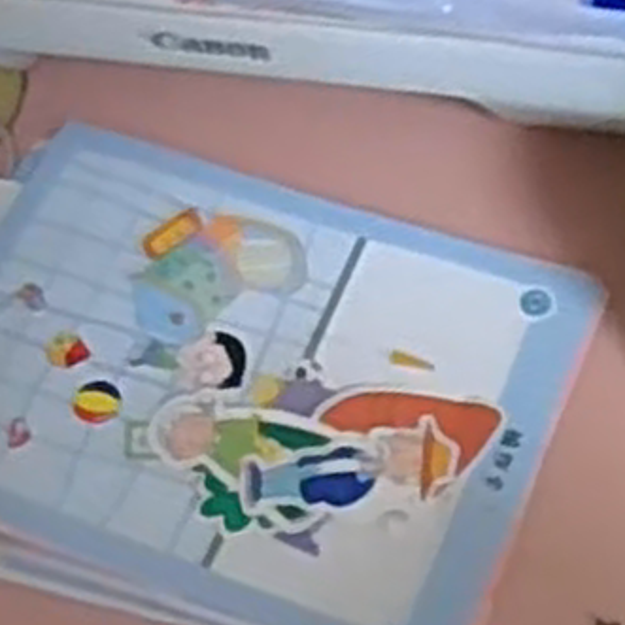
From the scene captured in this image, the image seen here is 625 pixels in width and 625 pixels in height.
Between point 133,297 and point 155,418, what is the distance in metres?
0.07

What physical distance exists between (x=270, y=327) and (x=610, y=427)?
0.538ft

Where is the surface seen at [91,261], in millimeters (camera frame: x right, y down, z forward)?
(-106, -24, 711)

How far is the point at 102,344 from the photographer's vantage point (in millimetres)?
685

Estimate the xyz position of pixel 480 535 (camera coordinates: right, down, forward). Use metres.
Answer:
(0.073, 0.097, 0.624)

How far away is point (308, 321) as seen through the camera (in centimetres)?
68.6

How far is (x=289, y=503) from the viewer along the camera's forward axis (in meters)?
0.64

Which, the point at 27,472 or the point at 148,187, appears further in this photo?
the point at 148,187

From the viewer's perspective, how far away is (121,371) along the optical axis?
67.7 cm

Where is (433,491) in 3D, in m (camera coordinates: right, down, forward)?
(0.053, 0.078, 0.631)

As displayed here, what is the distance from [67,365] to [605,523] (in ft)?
0.84

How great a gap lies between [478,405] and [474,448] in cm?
2.1

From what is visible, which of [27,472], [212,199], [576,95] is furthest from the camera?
[212,199]

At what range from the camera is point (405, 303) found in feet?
2.24

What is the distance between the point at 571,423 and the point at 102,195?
0.26 meters

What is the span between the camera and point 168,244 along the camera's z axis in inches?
28.11

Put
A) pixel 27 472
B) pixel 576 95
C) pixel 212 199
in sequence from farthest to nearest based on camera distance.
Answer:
pixel 212 199
pixel 27 472
pixel 576 95

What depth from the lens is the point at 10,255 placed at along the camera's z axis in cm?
71.5

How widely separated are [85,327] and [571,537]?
0.25 meters

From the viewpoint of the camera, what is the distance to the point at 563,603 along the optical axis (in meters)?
0.61

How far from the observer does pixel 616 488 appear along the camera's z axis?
0.64 m

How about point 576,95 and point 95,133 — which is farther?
point 95,133
